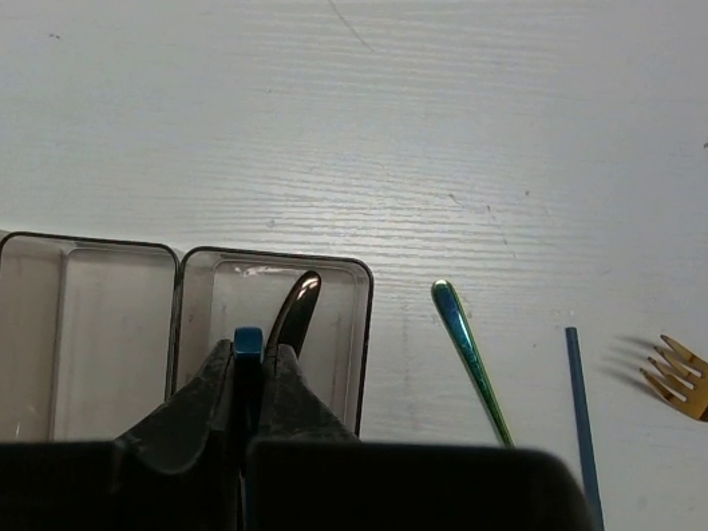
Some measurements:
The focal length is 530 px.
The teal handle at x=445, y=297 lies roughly 145 mm from the fingertips.
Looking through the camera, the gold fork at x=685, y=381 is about 253 mm away.
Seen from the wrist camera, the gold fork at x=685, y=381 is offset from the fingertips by 204 mm to the right.
